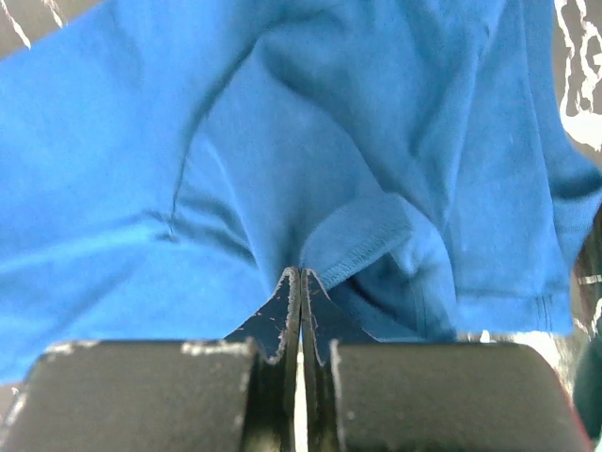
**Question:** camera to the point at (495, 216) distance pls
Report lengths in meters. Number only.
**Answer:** 0.204

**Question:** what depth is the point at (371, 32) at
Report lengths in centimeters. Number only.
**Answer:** 17.8

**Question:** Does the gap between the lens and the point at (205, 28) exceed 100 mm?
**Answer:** Yes.

